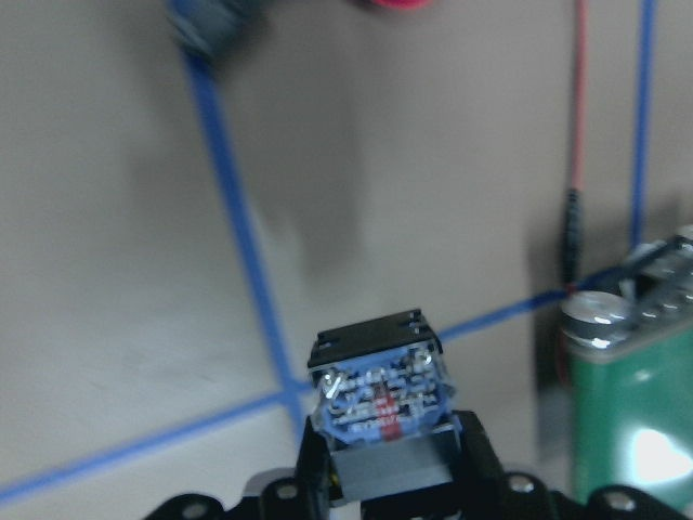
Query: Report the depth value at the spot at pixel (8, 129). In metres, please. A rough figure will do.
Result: 0.22 m
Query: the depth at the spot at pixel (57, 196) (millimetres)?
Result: 231 mm
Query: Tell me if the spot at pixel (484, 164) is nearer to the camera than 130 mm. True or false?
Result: false
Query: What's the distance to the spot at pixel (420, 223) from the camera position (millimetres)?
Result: 293 mm
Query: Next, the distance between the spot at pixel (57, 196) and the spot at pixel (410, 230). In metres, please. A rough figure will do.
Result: 0.18 m
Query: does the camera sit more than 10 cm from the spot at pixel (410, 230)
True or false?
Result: true
